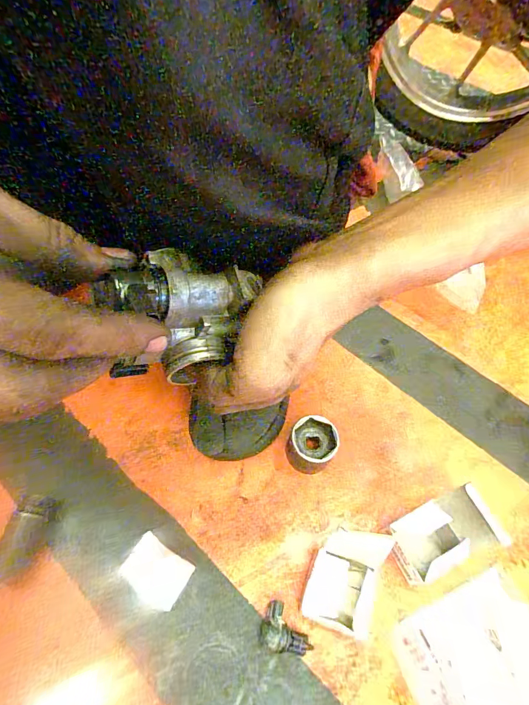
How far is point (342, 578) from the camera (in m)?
0.336
